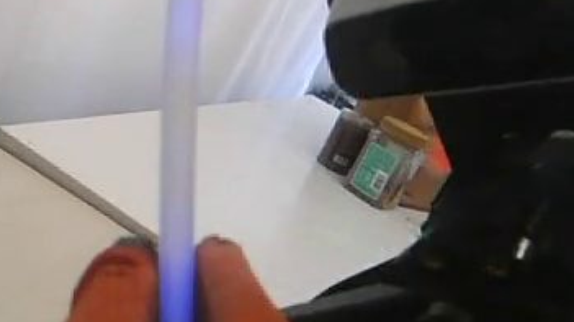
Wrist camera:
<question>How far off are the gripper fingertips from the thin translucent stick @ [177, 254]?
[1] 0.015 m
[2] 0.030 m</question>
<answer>[1] 0.015 m</answer>
